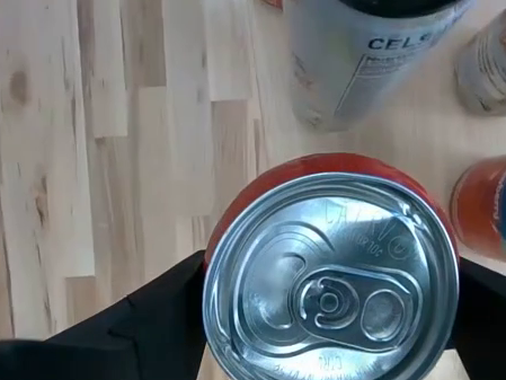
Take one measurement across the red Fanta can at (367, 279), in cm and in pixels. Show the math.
Actual size ≈ 5.8 cm
Endpoints: (204, 279), (458, 279)
Size in pixels = 458 - 204 = 254 px
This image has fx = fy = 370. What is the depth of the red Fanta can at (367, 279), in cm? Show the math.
Distance = focal length · actual size / size in pixels = 370 · 5.8 / 254 = 8.4 cm
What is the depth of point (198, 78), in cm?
38.3
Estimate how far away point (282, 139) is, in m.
0.24
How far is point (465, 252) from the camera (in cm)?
24.1
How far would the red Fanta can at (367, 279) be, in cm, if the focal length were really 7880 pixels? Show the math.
Distance = focal length · actual size / size in pixels = 7880 · 5.8 / 254 = 179.9 cm
